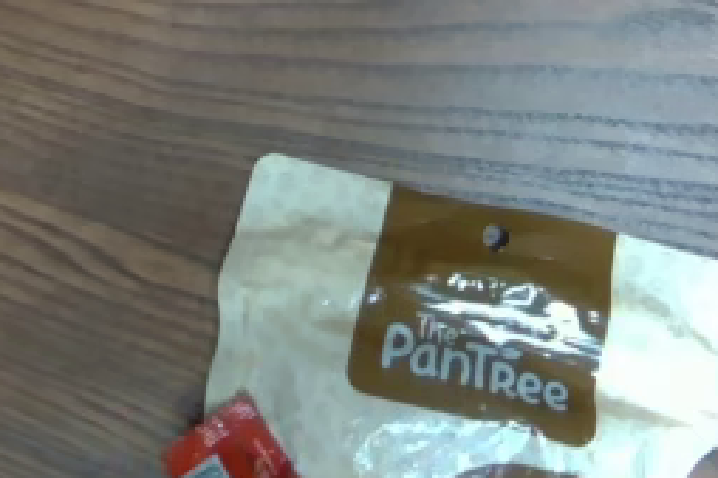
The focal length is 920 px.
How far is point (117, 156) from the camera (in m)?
0.306
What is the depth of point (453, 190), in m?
0.289
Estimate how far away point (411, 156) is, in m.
0.292
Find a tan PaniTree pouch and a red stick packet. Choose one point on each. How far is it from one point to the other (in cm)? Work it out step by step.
Tan PaniTree pouch: pixel (484, 354), depth ≈ 26.6 cm
Red stick packet: pixel (227, 465), depth ≈ 27.2 cm
Difference in the image plane ≈ 8.2 cm
Depth difference = 27.2 − 26.6 = 0.6 cm
Straight-line distance = √(difference in the image plane² + depth difference²) = √(8.2² + 0.6²) = 8.2 cm
